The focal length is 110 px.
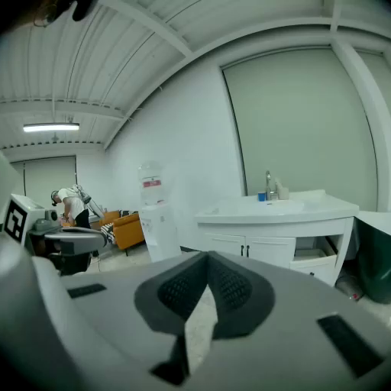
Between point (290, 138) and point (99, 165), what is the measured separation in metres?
5.372

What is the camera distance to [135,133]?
229.4 centimetres

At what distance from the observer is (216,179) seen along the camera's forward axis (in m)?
1.261

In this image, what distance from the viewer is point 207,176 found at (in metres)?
1.327

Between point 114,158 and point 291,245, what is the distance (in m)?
4.565

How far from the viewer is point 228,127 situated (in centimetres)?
107.4

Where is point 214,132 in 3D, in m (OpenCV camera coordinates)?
(0.202, -0.707, 1.183)

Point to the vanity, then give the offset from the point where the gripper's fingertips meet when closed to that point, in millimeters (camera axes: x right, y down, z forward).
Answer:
[280,214], offset (455, 49, 417)

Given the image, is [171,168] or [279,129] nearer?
[279,129]

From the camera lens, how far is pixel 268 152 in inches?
39.89

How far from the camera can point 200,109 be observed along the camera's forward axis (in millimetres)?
1244

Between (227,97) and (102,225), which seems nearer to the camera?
(227,97)

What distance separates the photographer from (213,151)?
48.32 inches

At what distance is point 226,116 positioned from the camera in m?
1.064

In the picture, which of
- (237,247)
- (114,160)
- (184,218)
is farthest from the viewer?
(114,160)

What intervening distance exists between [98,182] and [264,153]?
501.1 cm

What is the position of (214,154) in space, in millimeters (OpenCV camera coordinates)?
(205, -457, 1229)

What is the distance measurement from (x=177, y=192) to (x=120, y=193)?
8.919 ft
